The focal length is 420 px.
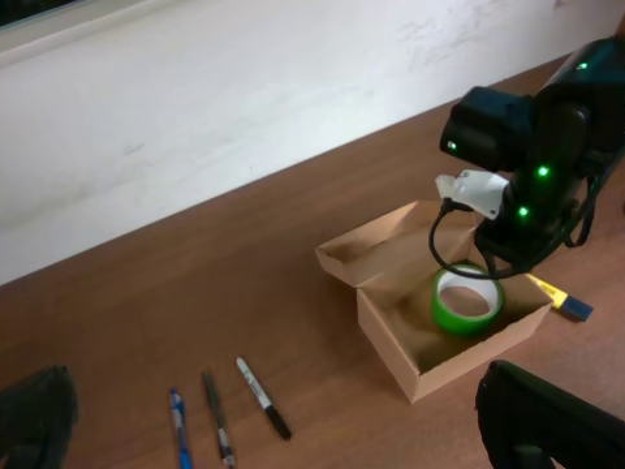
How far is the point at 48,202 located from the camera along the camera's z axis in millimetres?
683

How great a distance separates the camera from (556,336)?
59.5 centimetres

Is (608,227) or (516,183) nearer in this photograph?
(516,183)

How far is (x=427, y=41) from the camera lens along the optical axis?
0.800m

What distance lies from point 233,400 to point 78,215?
0.431m

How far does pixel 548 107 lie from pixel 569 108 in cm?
1.5

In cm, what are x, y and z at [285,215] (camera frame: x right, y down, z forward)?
(-5.1, -3.5, 78.1)

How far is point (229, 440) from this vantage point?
54.9 centimetres

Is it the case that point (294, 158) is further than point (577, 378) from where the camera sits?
Yes

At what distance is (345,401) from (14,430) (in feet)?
1.769

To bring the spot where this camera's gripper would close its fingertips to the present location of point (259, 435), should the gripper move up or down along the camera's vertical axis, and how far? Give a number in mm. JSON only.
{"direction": "down", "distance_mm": 231}

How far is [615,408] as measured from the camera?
0.533 meters

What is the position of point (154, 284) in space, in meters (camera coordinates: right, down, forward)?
(-0.277, 0.088, 0.718)

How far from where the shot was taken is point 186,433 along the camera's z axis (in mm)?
560

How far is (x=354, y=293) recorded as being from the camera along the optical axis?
2.190 feet

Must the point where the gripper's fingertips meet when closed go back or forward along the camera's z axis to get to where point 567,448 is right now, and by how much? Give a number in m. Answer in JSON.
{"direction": "back", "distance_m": 0.024}

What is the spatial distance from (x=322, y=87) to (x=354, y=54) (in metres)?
0.079

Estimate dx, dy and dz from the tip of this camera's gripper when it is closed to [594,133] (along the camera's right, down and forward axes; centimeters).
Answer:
(21.7, -10.9, 23.4)

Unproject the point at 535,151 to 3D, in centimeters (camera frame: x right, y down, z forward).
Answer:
(18.7, -6.9, 36.8)

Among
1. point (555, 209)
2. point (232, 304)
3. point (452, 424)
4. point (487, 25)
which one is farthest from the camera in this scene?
point (487, 25)

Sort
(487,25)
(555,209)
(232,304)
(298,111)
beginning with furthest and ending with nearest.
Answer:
(487,25)
(298,111)
(232,304)
(555,209)

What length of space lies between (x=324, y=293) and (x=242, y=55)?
39.8 cm

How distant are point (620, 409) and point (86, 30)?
82.7 cm

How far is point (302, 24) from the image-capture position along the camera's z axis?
67.0cm

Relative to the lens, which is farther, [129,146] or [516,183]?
[129,146]

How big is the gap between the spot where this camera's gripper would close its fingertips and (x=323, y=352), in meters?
0.536

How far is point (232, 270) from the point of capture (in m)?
0.719
